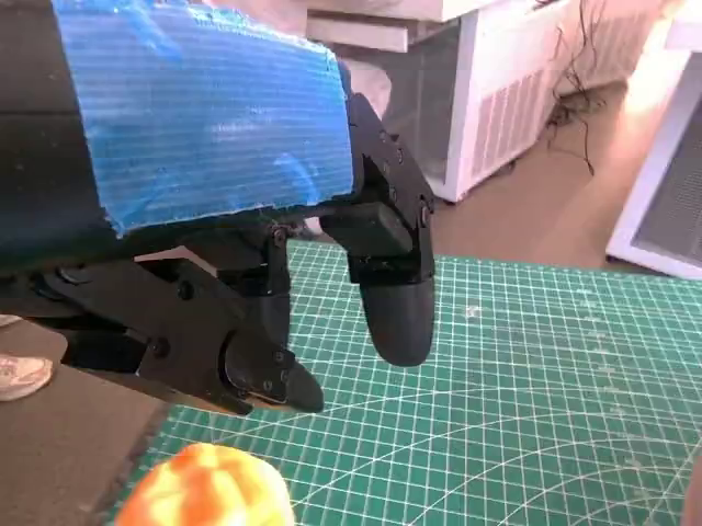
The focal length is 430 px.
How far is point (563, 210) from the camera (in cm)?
152.1
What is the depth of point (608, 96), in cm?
237.2
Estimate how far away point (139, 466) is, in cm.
23.3
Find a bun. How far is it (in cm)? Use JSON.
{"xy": [203, 492], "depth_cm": 16.1}
